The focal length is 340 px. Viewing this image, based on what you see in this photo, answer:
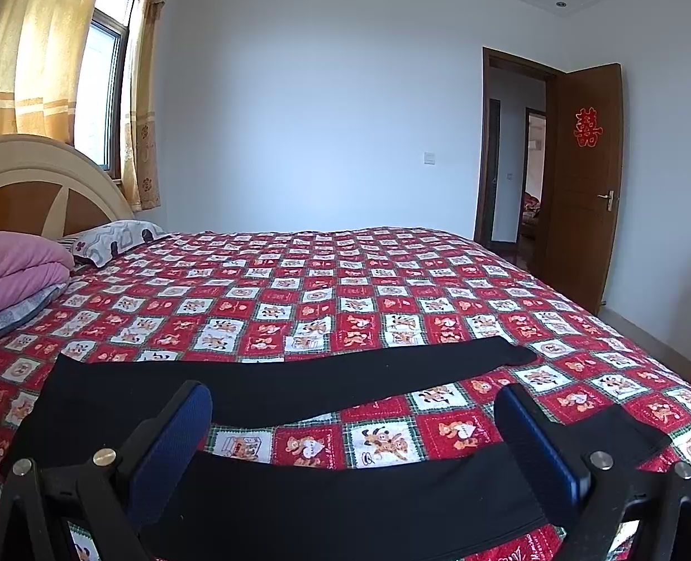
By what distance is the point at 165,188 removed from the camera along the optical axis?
2.36 m

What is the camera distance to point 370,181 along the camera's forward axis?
98.97 inches

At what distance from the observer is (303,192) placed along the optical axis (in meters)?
2.50

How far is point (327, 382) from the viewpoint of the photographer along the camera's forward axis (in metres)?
0.51

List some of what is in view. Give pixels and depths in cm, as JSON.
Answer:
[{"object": "pants", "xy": [337, 498], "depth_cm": 29.7}, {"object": "door", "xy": [588, 180], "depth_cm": 215.7}]

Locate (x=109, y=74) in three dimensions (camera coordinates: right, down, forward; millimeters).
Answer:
(-1428, -1247, 1421)

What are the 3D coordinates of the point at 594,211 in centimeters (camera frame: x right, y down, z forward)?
(194.3, -55.2, 214.1)

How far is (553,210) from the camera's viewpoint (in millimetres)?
2674

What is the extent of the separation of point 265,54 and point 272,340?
93.61 inches

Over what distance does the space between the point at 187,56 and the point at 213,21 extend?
1.139ft

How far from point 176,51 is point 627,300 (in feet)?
12.80

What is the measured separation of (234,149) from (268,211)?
0.54 meters

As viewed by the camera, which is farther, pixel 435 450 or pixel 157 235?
pixel 157 235

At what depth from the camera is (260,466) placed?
33.4cm

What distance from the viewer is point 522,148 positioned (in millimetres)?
3949

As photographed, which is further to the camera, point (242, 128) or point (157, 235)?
point (242, 128)

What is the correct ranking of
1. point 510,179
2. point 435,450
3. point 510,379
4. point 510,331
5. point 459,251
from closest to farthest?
point 435,450 → point 510,379 → point 510,331 → point 459,251 → point 510,179

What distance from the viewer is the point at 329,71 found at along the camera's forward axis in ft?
7.28
